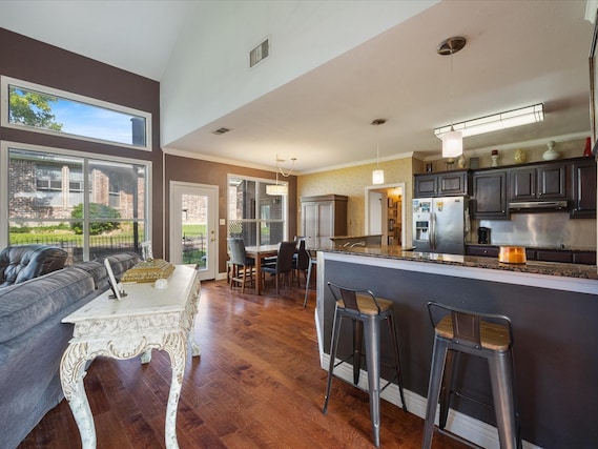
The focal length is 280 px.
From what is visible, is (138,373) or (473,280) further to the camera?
(138,373)

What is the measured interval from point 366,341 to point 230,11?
4151 mm

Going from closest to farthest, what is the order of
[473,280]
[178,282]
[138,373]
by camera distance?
[473,280]
[178,282]
[138,373]

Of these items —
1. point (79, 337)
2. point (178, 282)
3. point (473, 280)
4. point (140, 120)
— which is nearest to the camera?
point (79, 337)

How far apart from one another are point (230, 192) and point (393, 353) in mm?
5195

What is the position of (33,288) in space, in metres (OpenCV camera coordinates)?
(-1.32, 0.32, 1.39)

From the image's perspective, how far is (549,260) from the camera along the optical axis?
390 centimetres

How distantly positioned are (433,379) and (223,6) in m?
4.68

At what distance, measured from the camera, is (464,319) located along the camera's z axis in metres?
1.27

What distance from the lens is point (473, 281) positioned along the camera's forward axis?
1.61 m

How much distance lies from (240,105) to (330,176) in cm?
397

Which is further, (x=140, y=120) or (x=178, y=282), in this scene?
(x=140, y=120)

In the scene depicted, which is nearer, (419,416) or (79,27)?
(419,416)

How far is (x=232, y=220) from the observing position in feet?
21.1

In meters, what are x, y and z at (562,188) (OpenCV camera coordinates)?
(3.80, -0.51, 3.91)

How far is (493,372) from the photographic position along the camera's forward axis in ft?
4.10

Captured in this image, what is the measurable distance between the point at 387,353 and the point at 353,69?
7.82ft

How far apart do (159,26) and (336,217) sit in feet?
15.3

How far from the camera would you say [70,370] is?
133 cm

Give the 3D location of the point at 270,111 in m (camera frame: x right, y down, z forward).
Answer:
(-0.35, -1.40, 3.43)

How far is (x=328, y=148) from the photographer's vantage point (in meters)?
5.20

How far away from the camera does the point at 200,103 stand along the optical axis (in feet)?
13.3

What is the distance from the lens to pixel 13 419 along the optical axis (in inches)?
54.3
